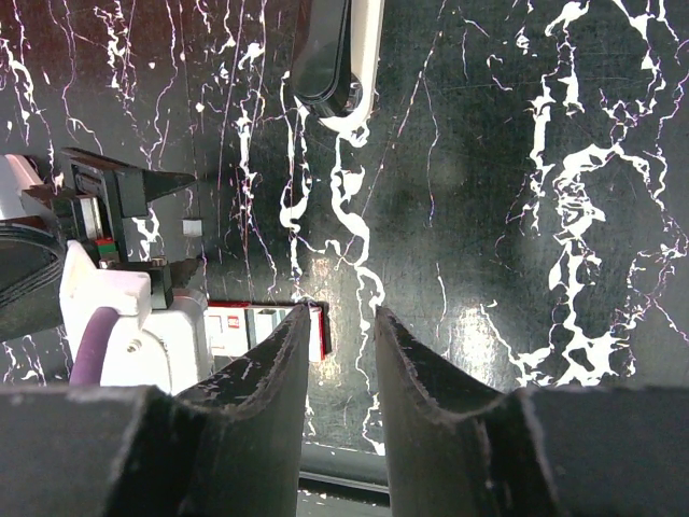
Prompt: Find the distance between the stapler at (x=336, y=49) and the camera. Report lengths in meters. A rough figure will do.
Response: 0.21 m.

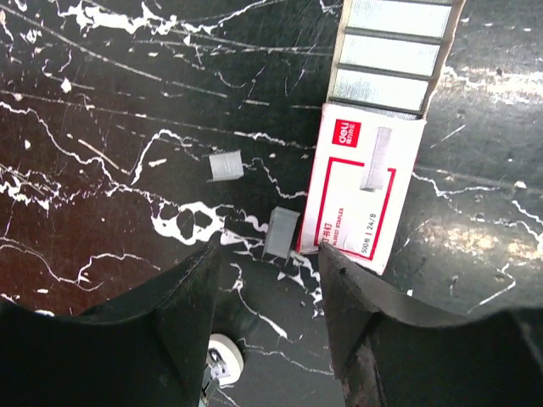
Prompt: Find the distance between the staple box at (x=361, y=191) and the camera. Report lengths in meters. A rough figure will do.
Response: 0.14 m.

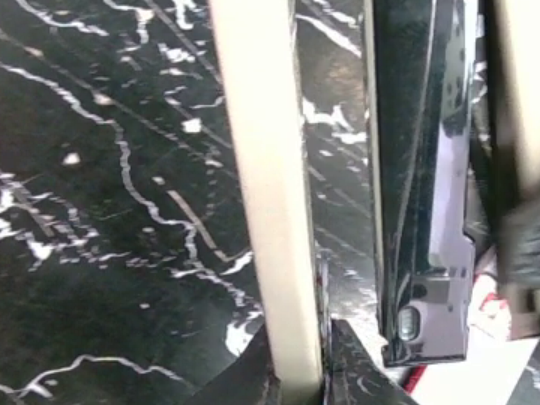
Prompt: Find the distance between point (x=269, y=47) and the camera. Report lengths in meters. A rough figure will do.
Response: 0.07 m.

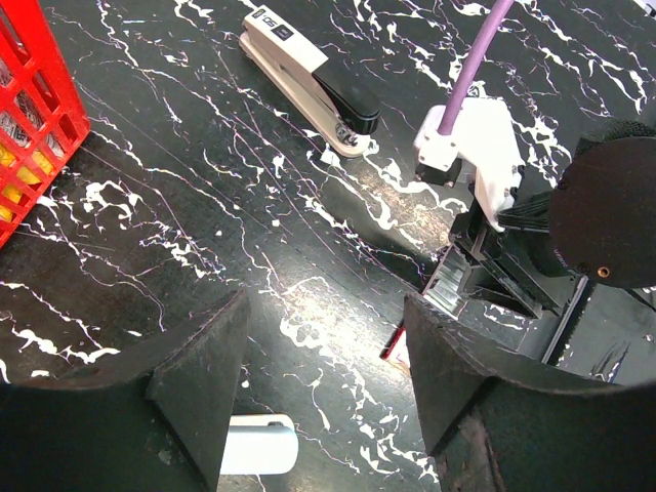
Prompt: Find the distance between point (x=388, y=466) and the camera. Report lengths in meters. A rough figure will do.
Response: 0.34 m.

